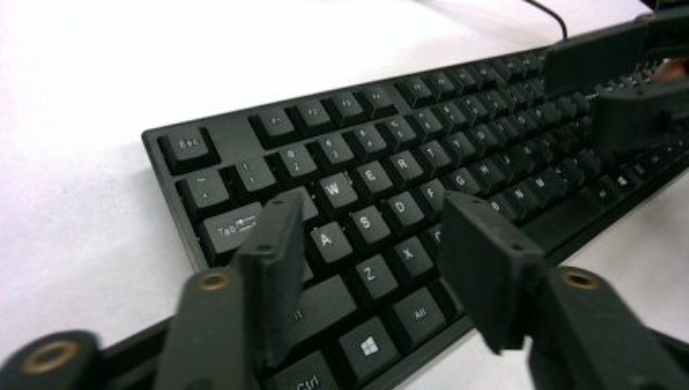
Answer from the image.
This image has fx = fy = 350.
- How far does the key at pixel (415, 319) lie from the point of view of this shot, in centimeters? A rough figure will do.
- 13 centimeters
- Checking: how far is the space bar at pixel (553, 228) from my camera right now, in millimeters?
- 174 millimeters
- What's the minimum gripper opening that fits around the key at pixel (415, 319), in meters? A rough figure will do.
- 0.02 meters
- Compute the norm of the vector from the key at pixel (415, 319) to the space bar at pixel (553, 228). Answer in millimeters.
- 94 millimeters
